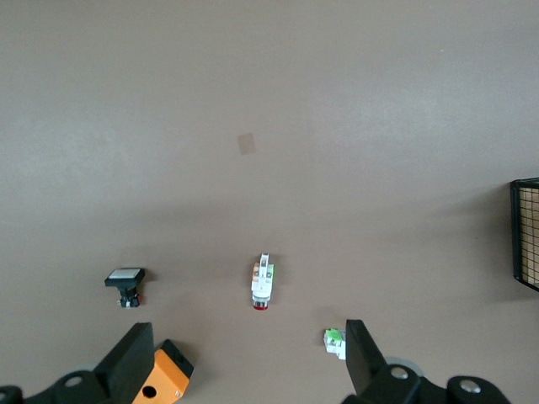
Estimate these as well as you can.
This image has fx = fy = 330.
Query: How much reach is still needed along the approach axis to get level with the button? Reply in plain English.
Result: Estimated 31.5 cm.
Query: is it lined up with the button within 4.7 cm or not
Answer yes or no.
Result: No
